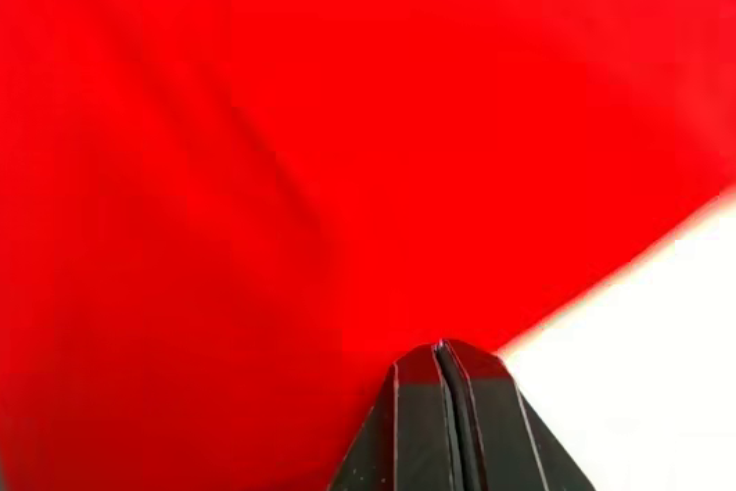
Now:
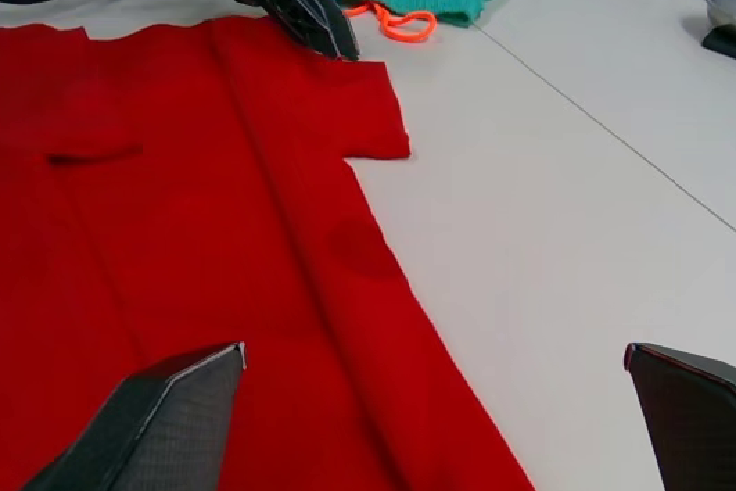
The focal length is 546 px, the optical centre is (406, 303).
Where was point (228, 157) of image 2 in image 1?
out of view
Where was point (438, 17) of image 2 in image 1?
out of view
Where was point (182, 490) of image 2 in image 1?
on the gripper
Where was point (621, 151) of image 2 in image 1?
out of view
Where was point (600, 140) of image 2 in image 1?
out of view
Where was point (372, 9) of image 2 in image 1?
out of view
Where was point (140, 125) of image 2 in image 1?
out of view
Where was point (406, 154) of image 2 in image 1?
out of view
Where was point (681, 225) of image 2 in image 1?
out of view
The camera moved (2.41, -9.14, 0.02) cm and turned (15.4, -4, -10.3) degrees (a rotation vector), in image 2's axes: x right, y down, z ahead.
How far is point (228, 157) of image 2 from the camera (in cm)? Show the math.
Match in image 1: out of view, so can't triangulate
Depth by eye ≈ 27.6 cm
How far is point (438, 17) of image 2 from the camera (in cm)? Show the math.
Match in image 1: out of view, so can't triangulate
Depth by eye ≈ 45.6 cm
